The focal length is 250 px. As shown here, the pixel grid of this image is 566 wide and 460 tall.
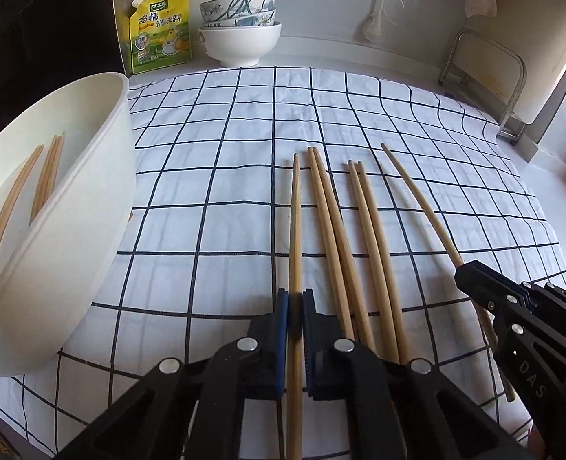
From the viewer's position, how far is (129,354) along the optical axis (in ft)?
0.354

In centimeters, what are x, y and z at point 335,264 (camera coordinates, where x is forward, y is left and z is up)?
(14.5, -3.1, -2.0)

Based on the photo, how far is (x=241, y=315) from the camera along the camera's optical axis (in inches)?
5.03

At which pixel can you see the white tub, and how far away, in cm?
[91, 221], 9.8 cm

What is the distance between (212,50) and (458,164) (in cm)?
38.0

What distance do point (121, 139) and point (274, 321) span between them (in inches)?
5.15

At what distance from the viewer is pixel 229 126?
22.8 centimetres

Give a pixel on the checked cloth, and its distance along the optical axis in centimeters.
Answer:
(222, 156), 20.2 centimeters

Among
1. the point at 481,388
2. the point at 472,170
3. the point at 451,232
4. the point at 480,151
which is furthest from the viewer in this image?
the point at 480,151

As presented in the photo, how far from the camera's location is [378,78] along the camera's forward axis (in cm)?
28.5

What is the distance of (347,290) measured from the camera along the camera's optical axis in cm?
13.8

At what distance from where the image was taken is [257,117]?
0.790 feet

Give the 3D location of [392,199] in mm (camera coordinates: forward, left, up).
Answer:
(185, -87, 24)

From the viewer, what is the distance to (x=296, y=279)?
0.135 m

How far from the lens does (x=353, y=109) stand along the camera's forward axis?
269 millimetres

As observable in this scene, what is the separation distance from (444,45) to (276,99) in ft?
1.474

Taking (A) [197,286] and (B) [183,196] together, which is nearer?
(A) [197,286]

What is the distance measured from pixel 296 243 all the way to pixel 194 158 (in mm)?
120
